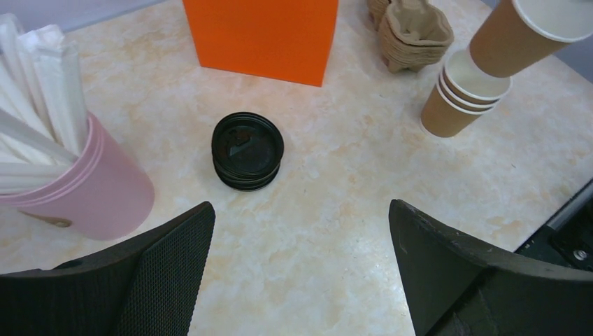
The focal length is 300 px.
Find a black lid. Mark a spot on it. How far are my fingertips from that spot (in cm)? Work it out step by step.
Where the fingertips would meet: pixel (301, 207), depth ≈ 14.9 cm
Black lid: pixel (247, 143), depth ≈ 40.0 cm
Ahead = object depth - fingertip depth = 40.0 - 14.9 = 25.1 cm
Right of the fingertips ≈ -7.1 cm
Down from the fingertips ≈ -5.2 cm
Straight-line distance = √(ahead² + right² + down²) = √(25.1² + (-7.1)² + (-5.2)²) = 26.6 cm
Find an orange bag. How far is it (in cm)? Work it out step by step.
Location: (260, 38)
Edges: (194, 43), (331, 43)
Size in pixels = 331 - 194 = 137 px
Real size ≈ 21.3 cm
Depth = focal length · real size / size in pixels = 300 · 21.3 / 137 = 46.6 cm
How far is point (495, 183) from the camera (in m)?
0.457
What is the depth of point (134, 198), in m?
0.358
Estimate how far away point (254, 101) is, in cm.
49.0
